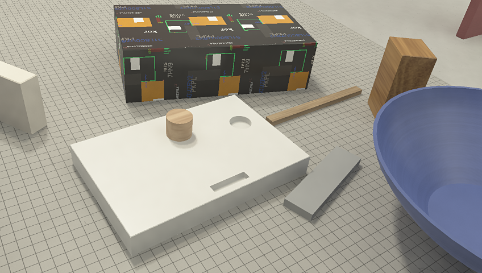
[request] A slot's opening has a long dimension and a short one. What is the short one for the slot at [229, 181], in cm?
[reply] 0.8
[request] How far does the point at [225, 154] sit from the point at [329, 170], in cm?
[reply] 10.4
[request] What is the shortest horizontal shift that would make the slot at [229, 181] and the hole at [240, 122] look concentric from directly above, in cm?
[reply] 9.0
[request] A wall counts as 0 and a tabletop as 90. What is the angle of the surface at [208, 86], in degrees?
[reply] 0
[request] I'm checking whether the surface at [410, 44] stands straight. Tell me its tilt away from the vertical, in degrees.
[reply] 90
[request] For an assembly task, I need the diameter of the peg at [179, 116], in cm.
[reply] 2.5
